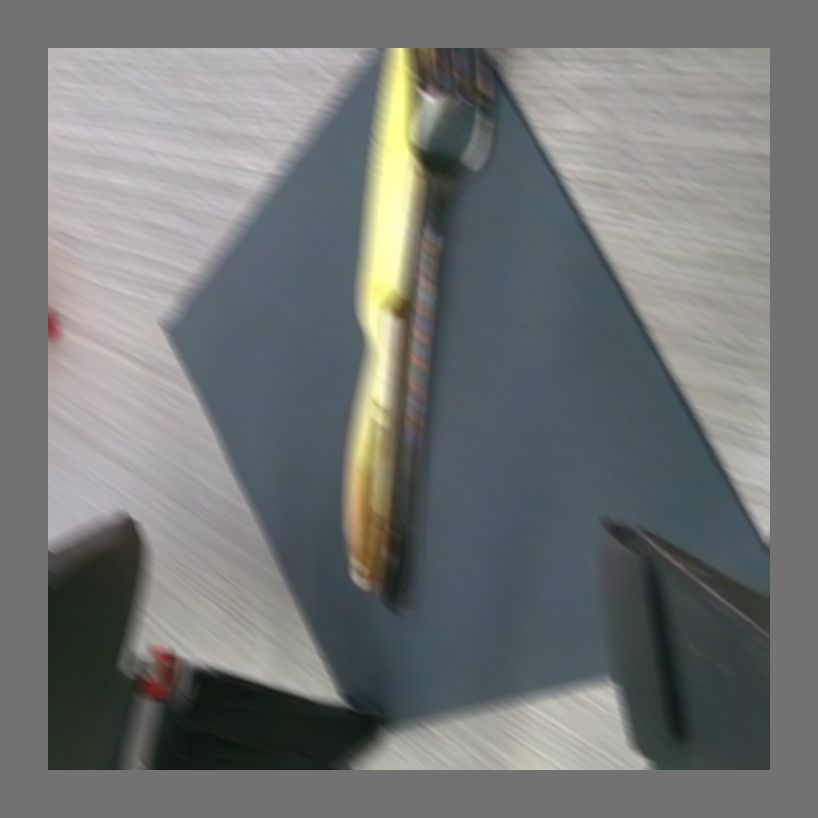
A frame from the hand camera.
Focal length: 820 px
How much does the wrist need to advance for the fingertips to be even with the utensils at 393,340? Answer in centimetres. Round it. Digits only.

11

